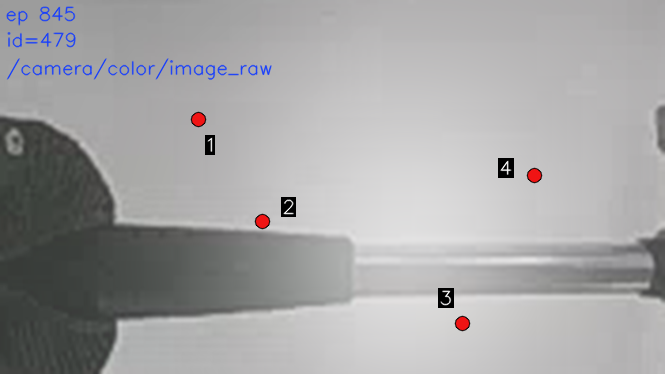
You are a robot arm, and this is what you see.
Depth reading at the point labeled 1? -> 28.0 cm
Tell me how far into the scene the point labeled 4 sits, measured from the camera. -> 31.5 cm
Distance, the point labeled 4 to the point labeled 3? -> 6.7 cm
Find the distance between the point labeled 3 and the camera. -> 33.2 cm
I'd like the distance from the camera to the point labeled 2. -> 29.8 cm
